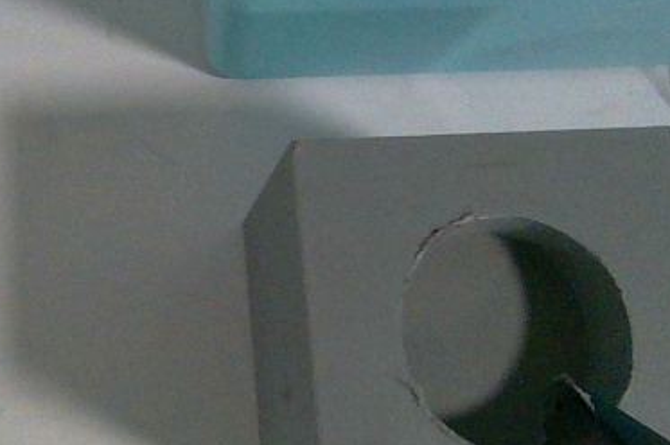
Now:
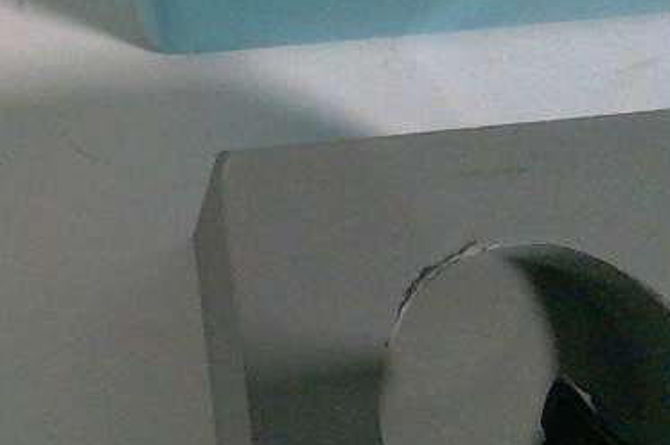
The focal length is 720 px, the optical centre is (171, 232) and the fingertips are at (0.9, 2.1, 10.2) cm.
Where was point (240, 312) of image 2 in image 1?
[303, 255]
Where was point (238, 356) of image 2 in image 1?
[295, 291]
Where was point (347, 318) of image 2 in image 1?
[379, 262]
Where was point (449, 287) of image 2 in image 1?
[450, 248]
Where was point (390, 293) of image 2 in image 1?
[409, 245]
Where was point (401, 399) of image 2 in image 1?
[413, 328]
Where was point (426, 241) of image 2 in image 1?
[436, 210]
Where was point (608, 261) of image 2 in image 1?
[564, 231]
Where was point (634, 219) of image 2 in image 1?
[587, 203]
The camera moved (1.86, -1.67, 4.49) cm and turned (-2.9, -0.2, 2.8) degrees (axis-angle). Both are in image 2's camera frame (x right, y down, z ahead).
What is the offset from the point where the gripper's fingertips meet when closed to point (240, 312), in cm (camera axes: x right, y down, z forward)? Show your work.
Same point in image 1: (303, 255)
Lens distortion: small
Without the rotation = (303, 255) rotated by (2.9, 0.2, -2.8) degrees = (306, 212)
Shift in y = 212 - 312 = -100 px
Pixels from centre = 212 - 232 = -20 px
Depth = (focal length * move down - pixels from centre * move ahead) / shift = (720 * (-1.67) - (-20) * 4.49) / (-100) = (-1202.4 - (-89.8)) / (-100) = -1112.6 / (-100) = 11.1 cm
Right of the camera = (x - centre x) * depth / focal length = (240 - 171) * 11.1 / 720 = 1.1 cm
Down from the camera = (y - centre y) * depth / focal length = (312 - 232) * 11.1 / 720 = 1.2 cm
From the fingertips = (right, down, depth) - fingertips = (1.1, 1.2, 11.1) - (0.9, 2.1, 10.2) = (0.2, -0.9, 0.9) cm
Between the fingers? maybe
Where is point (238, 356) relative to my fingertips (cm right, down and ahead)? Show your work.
Same point in image 1: (295, 291)
Lens distortion: small
Without the rotation = (295, 291) rotated by (2.9, 0.2, -2.8) degrees = (299, 248)
Shift in y = 248 - 356 = -108 px
Pixels from centre = 248 - 232 = 16 px
Depth = (focal length * move down - pixels from centre * move ahead) / shift = (720 * (-1.67) - 16 * 4.49) / (-108) = (-1202.4 - 71.84) / (-108) = -1274.24 / (-108) = 11.8 cm
Right of the camera = (x - centre x) * depth / focal length = (238 - 171) * 11.8 / 720 = 1.1 cm
Down from the camera = (y - centre y) * depth / focal length = (356 - 232) * 11.8 / 720 = 2.0 cm
From the fingertips = (right, down, depth) - fingertips = (1.1, 2.0, 11.8) - (0.9, 2.1, 10.2) = (0.2, -0.1, 1.6) cm
Between the fingers? maybe
